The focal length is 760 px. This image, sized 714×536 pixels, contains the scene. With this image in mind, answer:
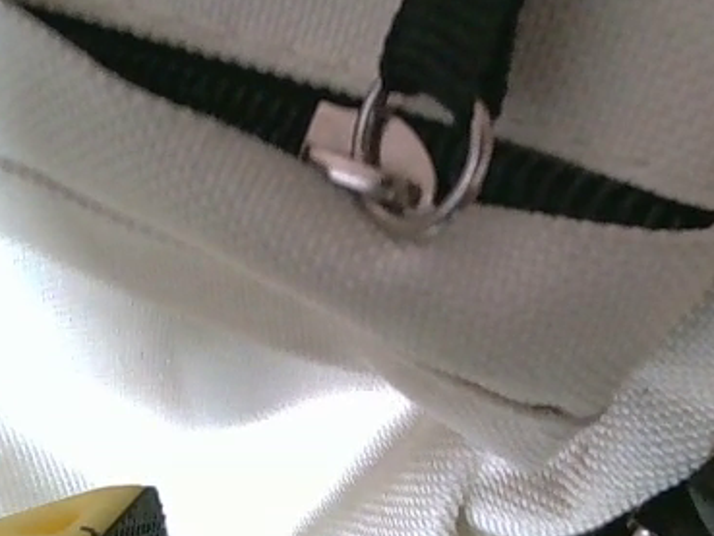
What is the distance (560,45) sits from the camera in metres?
0.063

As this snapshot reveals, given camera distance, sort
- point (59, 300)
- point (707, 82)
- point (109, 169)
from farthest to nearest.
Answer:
1. point (59, 300)
2. point (109, 169)
3. point (707, 82)

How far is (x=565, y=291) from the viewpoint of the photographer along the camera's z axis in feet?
0.229

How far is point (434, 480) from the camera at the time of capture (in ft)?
0.307

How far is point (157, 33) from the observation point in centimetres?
7.4

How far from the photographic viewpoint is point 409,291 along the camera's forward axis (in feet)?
0.244

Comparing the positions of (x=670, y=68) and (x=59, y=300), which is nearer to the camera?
(x=670, y=68)

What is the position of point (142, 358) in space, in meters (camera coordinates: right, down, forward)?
(-0.029, 0.012, 0.106)

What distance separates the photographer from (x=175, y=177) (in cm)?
7.8

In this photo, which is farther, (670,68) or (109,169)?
(109,169)

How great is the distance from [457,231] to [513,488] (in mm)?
35

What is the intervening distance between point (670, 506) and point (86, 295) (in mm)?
78

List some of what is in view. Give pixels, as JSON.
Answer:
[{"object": "metal ring", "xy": [420, 161]}]

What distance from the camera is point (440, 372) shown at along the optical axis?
0.079 m

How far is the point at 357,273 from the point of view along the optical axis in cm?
7.5

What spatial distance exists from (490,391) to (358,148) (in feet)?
0.094

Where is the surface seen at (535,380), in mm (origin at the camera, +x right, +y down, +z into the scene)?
(18, 11, 75)
